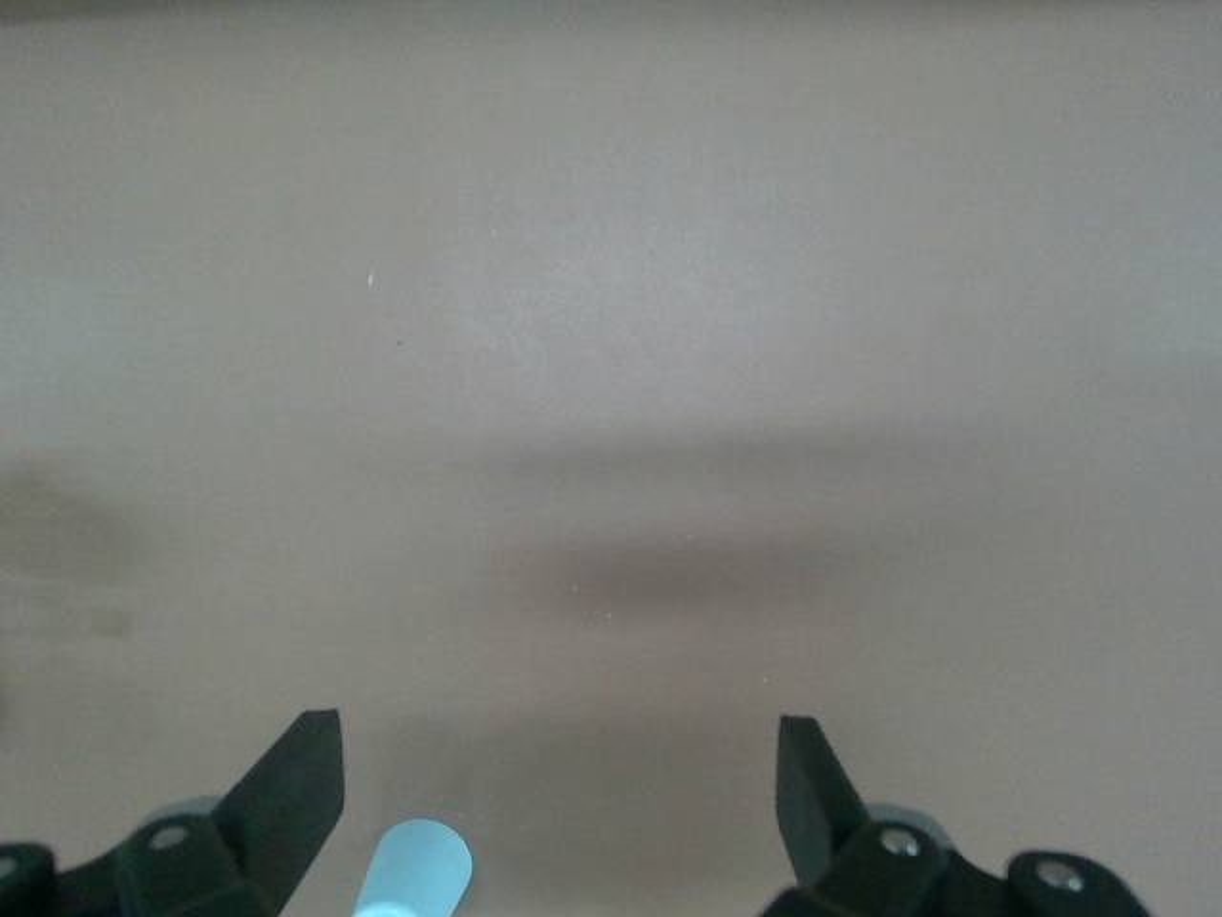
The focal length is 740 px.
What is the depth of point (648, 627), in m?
0.539
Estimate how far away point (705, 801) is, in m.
0.555
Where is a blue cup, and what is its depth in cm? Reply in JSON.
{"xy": [411, 875], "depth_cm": 51.3}
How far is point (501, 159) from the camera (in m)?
0.501
